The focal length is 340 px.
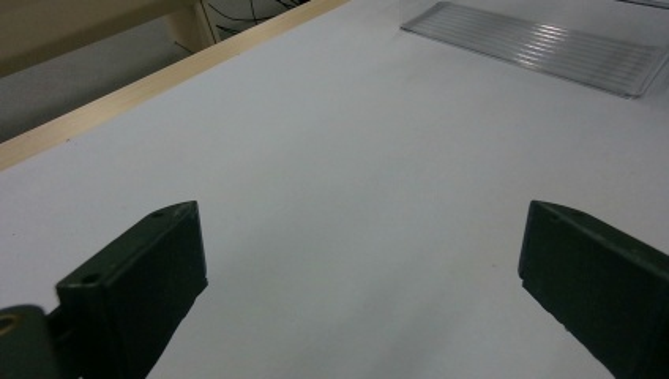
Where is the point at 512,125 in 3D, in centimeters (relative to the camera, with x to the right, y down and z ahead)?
(15.3, -5.6, 29.5)

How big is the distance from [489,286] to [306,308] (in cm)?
10.7

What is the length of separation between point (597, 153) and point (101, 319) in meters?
0.323

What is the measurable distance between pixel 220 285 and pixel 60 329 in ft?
0.516

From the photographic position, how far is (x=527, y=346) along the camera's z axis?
175mm

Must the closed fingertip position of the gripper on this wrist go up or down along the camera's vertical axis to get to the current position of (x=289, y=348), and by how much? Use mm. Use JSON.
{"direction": "down", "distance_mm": 77}

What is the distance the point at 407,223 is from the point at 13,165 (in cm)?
38.1

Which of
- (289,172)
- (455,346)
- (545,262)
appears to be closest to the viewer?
(545,262)

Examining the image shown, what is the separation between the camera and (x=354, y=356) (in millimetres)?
178

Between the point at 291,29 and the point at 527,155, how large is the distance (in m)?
0.371

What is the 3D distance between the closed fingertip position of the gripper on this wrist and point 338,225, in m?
0.125

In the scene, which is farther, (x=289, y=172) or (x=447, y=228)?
(x=289, y=172)

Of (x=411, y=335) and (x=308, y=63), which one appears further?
(x=308, y=63)

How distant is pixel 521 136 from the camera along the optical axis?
0.284 m

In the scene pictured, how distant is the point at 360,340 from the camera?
18.3cm

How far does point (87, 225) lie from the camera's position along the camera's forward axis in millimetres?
253

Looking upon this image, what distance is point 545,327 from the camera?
0.180m

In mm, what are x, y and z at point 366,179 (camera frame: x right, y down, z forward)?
(24, -8, 265)

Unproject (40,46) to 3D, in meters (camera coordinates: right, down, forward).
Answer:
(-1.053, -0.512, 1.215)

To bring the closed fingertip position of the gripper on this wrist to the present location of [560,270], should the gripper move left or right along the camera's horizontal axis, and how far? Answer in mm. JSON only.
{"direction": "right", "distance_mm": 45}

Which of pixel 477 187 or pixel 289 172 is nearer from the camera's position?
pixel 477 187

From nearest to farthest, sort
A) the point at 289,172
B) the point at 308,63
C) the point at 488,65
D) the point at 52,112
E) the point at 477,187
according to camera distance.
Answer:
the point at 477,187 < the point at 289,172 < the point at 488,65 < the point at 308,63 < the point at 52,112

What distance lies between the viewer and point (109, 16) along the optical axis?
1.294 metres

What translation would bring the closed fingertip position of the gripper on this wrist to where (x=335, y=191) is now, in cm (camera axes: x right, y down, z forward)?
(-0.9, -0.6, 14.4)

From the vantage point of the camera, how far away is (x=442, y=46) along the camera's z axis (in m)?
0.400

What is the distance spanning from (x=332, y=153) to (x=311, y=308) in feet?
0.439

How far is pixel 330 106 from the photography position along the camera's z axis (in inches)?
13.13
